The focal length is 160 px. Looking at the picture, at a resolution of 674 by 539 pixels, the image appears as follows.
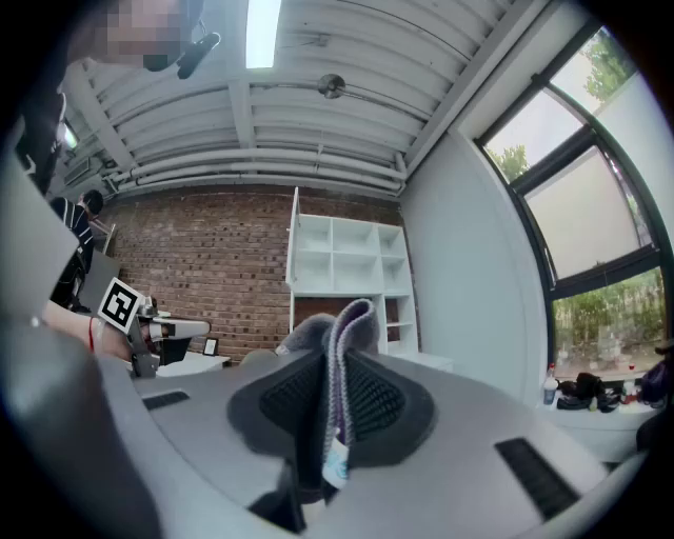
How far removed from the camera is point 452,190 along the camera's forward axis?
3.875 feet

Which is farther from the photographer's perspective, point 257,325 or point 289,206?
point 289,206

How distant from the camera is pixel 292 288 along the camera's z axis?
3.181 ft

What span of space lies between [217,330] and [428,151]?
2.69 meters

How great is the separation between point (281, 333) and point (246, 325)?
30.2 cm

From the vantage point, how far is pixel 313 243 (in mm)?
1425

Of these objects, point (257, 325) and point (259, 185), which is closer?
point (257, 325)

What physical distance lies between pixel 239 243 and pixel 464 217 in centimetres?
201.6

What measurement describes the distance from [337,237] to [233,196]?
1273 mm

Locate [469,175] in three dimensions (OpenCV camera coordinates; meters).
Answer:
(1.085, -0.784, 0.989)

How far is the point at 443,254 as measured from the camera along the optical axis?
51.66 inches

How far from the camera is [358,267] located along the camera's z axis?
58.69 inches

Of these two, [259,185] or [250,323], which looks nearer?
[250,323]

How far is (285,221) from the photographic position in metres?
1.54

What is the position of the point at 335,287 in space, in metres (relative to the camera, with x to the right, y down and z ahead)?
(-0.031, 0.165, 1.378)

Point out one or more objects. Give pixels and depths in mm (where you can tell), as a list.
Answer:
- white cubby shelf [347,259]: 1367 mm
- grey cloth [356,315]

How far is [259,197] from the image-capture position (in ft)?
5.12

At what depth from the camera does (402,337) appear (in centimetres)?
132.7
